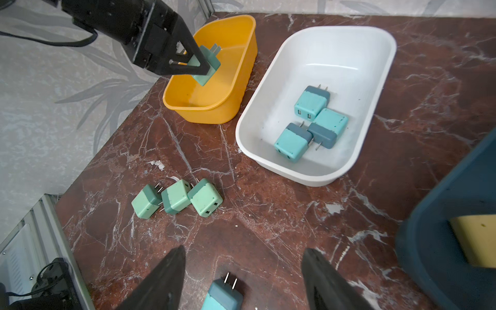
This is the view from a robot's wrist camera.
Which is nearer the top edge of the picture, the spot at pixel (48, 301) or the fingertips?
The fingertips are closer to the top edge than the spot at pixel (48, 301).
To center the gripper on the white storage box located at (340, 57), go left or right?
For the white storage box located at (340, 57), it's right.
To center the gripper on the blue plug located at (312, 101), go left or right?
For the blue plug located at (312, 101), it's right.
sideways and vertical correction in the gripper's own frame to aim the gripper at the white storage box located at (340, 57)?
The sideways and vertical offset from the gripper's axis to the white storage box located at (340, 57) is 17.1cm right and 9.6cm up.
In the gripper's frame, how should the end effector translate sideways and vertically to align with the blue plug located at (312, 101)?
Aligning the claw with the blue plug located at (312, 101) in the end effector's frame takes 11.2cm right and 3.6cm up.
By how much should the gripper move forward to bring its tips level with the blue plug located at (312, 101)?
That'd be 22.8cm.
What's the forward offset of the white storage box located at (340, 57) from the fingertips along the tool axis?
Estimated 28.9cm.
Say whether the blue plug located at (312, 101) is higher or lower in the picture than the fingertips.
In the picture, the blue plug located at (312, 101) appears higher than the fingertips.
